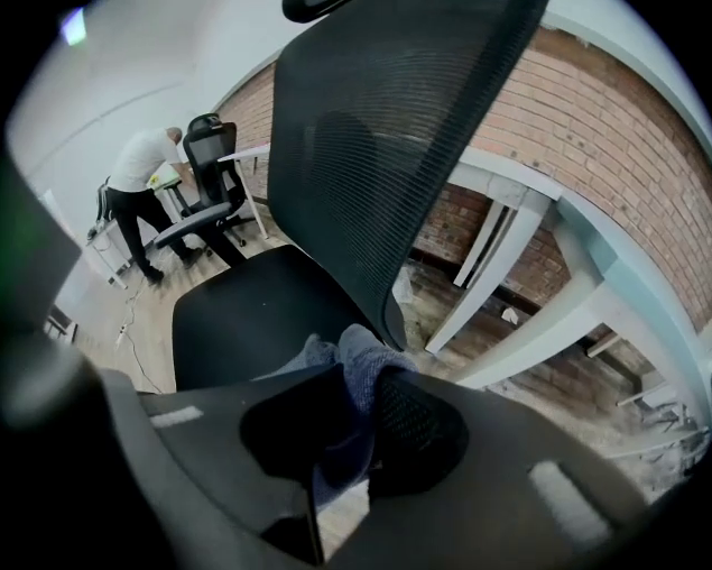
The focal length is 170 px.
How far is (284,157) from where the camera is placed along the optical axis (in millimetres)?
244

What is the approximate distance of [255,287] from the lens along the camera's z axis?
13.35 inches

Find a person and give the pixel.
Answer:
(139,173)

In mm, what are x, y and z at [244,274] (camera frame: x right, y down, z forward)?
(-264, -26, 364)

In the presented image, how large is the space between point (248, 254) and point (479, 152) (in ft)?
4.219

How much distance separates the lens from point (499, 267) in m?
0.326

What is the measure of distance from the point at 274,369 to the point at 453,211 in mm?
1005

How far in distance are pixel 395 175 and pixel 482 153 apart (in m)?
0.228

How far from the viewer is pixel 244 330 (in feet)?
0.915

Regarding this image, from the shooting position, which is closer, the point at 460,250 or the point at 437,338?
the point at 437,338

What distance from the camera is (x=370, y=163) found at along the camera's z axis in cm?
13.6

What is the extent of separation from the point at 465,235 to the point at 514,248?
64.4 cm

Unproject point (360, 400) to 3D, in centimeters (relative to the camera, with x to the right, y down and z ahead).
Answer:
(0.2, 7.0, 9.2)

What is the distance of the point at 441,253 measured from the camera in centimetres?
100.6

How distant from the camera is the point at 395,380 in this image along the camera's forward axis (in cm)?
8.1

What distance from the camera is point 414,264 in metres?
0.995

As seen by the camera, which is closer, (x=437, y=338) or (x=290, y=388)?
(x=290, y=388)

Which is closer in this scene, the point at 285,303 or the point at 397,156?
the point at 397,156

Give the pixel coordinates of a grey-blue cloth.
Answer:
[360,364]
